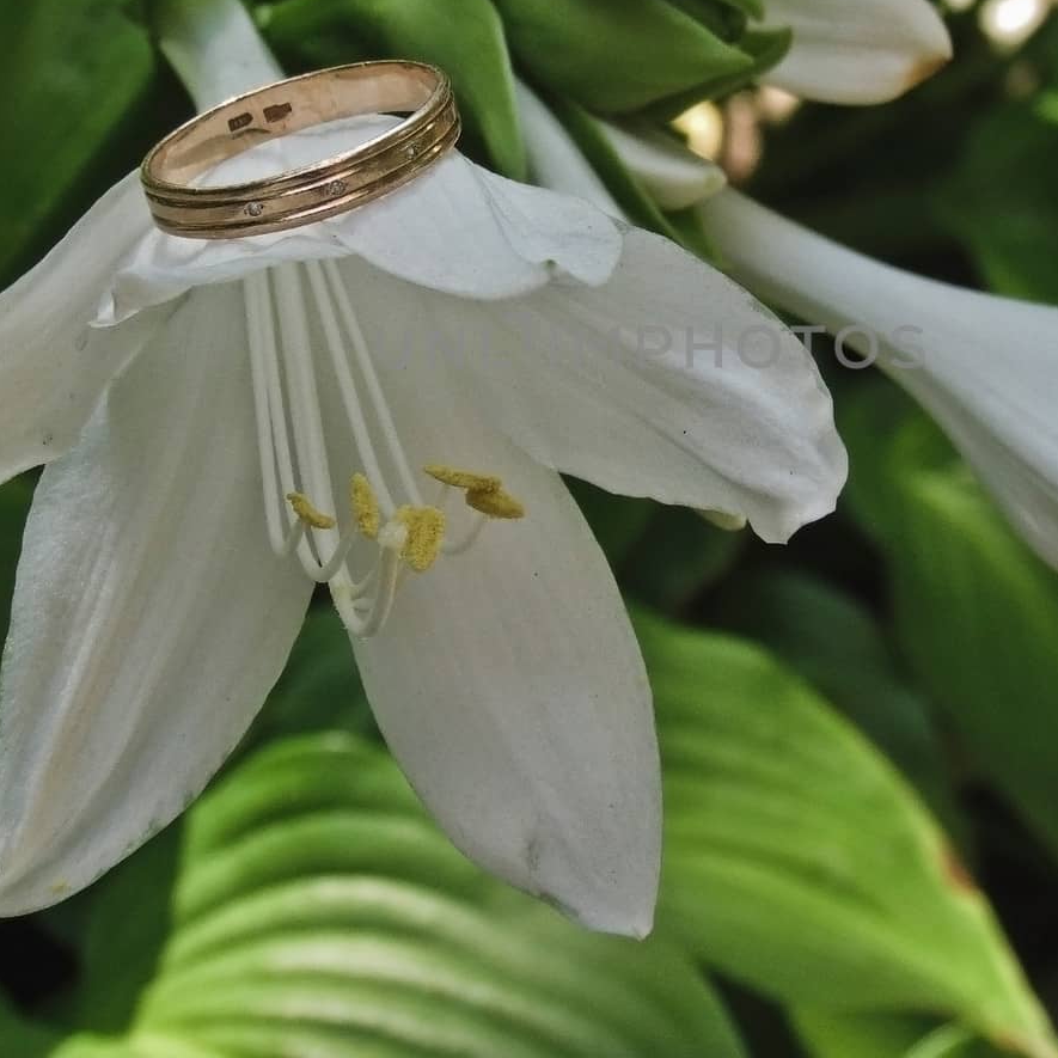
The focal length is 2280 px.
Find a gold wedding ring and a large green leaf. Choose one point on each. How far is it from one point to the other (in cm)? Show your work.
Gold wedding ring: at (306, 181), depth ~ 14.0 cm
Large green leaf: at (40, 2), depth ~ 18.3 cm
Offset across the image ~ 3.3 cm
Depth offset = 18.3 - 14.0 = 4.3 cm
Distance = sqrt(offset across the image**2 + depth offset**2) = sqrt(3.3**2 + 4.3**2) = 5.4 cm
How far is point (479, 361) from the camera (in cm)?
16.2
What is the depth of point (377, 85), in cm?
15.4
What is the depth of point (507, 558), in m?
0.159
